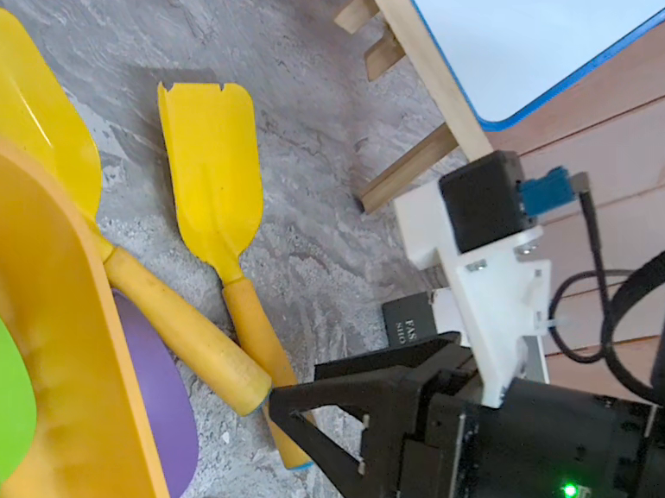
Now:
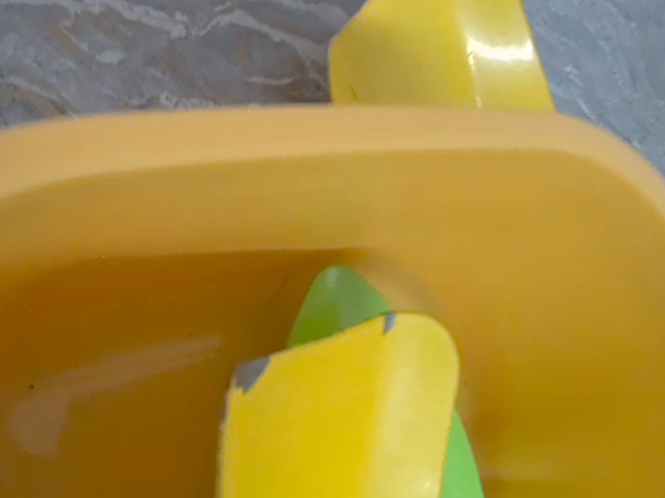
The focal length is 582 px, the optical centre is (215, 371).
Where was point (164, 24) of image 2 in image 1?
out of view
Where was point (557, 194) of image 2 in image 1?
out of view
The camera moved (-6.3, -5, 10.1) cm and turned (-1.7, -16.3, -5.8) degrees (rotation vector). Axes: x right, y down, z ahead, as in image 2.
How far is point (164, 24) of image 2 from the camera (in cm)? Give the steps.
In image 1: out of view, so can't triangulate
Depth by eye ≈ 13.1 cm
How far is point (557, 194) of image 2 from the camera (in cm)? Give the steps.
In image 1: out of view, so can't triangulate
Depth by eye ≈ 8.8 cm
